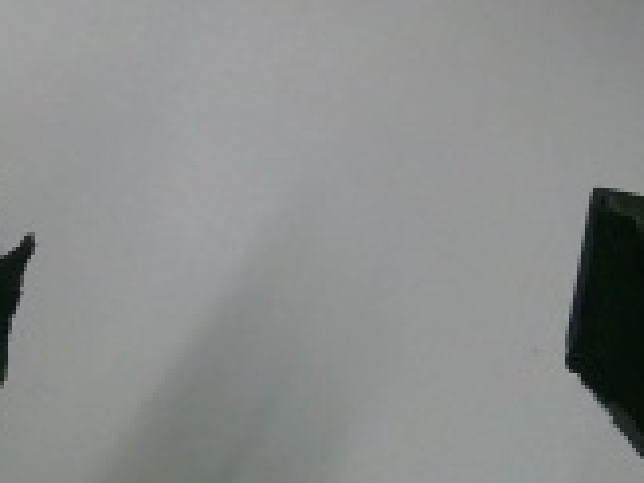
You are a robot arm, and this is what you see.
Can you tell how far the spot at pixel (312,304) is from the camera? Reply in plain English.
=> The spot at pixel (312,304) has a depth from the camera of 20.8 cm.
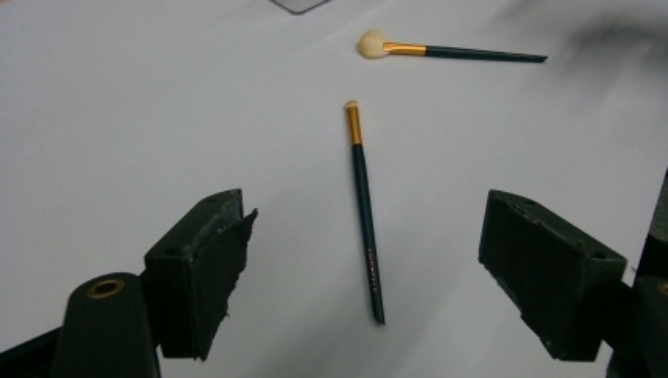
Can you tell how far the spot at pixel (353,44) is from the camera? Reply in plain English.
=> The spot at pixel (353,44) has a depth from the camera of 29.1 cm.
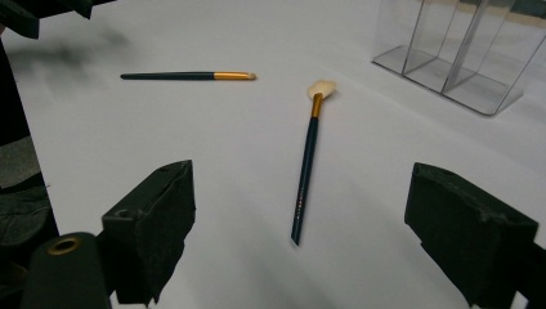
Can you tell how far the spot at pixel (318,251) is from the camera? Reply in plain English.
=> The spot at pixel (318,251) has a depth from the camera of 15.5 cm.
